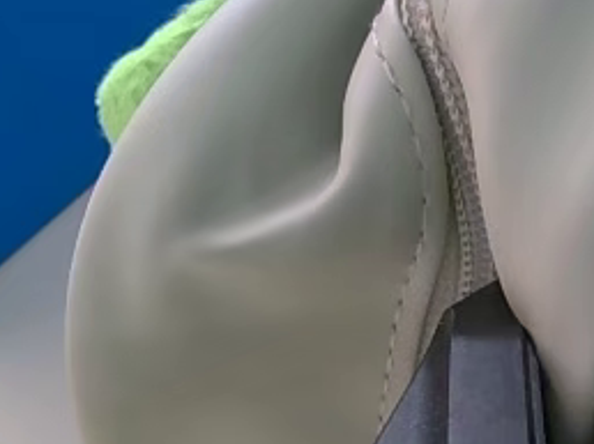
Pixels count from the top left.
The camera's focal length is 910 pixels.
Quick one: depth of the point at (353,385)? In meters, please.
Looking through the camera, the point at (353,385) is about 0.112 meters away.

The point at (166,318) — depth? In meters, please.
Seen from the camera, the point at (166,318) lies at a depth of 0.114 meters.

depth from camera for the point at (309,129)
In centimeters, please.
The distance between the lens and the point at (309,129) is 10.9 centimeters.

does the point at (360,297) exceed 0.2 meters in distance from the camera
No

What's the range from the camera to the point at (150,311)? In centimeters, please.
The point at (150,311) appears at a camera distance of 11.4 centimeters.

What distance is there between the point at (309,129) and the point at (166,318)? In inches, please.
The 3D distance between the point at (309,129) and the point at (166,318) comes to 1.1 inches.

